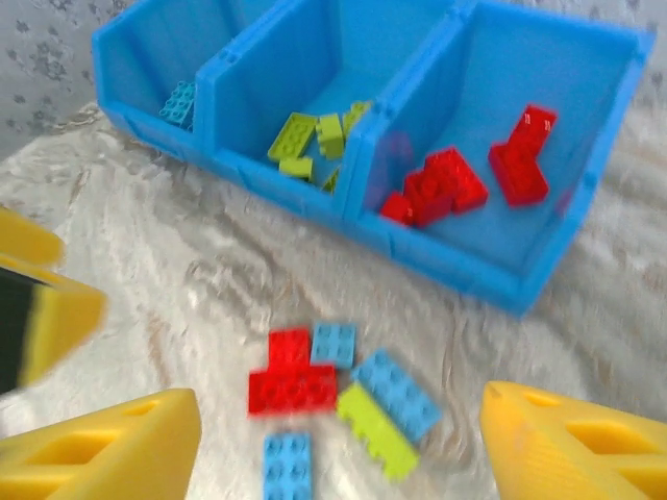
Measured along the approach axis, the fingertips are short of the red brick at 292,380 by 160 millimetres.
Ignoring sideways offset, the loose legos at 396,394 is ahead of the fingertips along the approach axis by 148 millimetres.
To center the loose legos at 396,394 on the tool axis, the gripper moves 43 millimetres to the right and 144 millimetres down.
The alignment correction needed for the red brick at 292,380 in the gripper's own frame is 32 millimetres to the left and 142 millimetres down.
